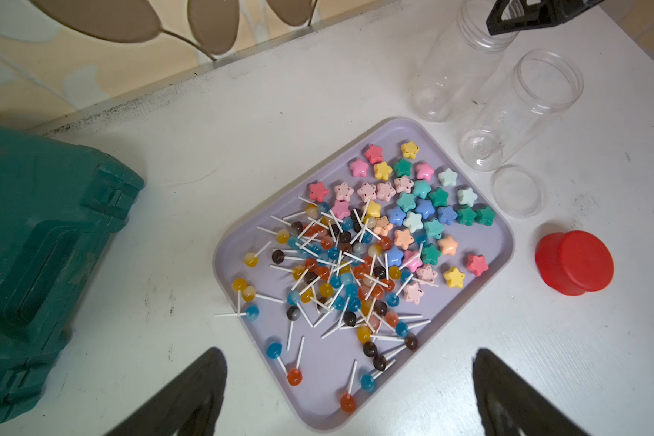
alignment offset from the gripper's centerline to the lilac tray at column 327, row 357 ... left by 0.02 meters; down by 0.15 meters
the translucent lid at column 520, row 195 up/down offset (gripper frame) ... down by 0.03 meters
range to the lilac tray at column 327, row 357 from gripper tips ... 0.19 meters
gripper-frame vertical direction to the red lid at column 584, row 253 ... down
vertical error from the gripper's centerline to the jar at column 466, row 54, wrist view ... up by 0.12 meters
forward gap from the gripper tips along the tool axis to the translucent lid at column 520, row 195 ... 0.25 meters
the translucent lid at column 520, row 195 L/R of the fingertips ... right
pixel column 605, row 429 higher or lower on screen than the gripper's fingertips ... lower
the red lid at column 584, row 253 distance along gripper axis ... 0.17 meters
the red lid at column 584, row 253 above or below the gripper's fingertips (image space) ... above
